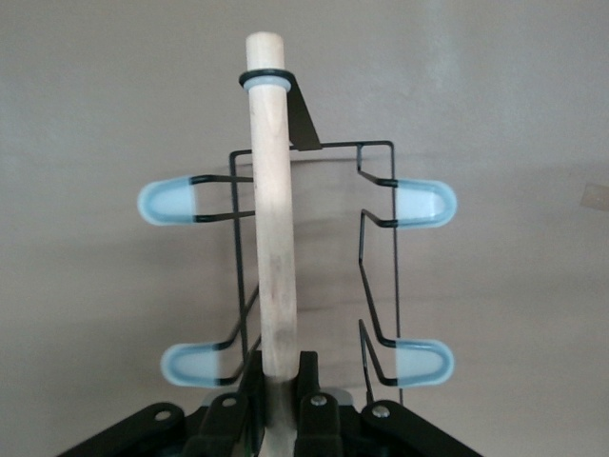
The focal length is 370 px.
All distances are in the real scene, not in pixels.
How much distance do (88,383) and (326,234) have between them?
0.302 meters

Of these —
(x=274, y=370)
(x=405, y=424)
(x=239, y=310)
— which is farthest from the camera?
(x=239, y=310)

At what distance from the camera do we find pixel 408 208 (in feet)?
0.468

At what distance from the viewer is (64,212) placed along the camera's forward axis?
14.25 inches

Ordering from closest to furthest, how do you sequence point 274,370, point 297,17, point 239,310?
point 274,370 < point 297,17 < point 239,310

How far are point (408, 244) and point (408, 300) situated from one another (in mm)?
58

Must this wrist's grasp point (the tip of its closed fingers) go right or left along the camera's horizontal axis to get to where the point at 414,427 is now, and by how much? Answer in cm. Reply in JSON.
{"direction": "right", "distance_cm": 4.0}

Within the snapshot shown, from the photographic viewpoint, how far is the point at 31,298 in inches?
14.86

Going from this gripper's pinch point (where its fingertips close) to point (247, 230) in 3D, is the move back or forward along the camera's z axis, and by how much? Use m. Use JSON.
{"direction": "forward", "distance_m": 0.200}

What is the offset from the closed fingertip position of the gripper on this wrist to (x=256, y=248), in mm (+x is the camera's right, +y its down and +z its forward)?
(-40, -46, 203)

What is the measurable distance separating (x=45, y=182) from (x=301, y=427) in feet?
1.237

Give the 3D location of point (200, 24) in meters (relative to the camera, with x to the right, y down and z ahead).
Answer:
(-0.097, -0.189, 0.331)

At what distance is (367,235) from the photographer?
363mm

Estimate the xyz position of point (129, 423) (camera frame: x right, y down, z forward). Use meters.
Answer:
(-0.052, 0.056, 0.107)

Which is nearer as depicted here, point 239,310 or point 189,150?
point 189,150

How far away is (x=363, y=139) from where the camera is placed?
34.7 cm

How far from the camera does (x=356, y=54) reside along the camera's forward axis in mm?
335

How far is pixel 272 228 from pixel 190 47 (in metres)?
0.283

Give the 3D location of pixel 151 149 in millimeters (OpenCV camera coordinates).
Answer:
(-149, -79, 351)

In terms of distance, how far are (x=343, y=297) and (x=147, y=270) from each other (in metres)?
0.200

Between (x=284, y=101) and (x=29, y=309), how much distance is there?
0.397 meters

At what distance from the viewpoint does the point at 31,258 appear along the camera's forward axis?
370mm

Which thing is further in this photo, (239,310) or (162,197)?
(239,310)

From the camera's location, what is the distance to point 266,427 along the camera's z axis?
133 mm

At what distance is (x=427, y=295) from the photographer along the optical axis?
1.227ft

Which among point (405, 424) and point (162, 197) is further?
point (162, 197)

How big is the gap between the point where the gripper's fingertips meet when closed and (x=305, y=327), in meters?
0.219
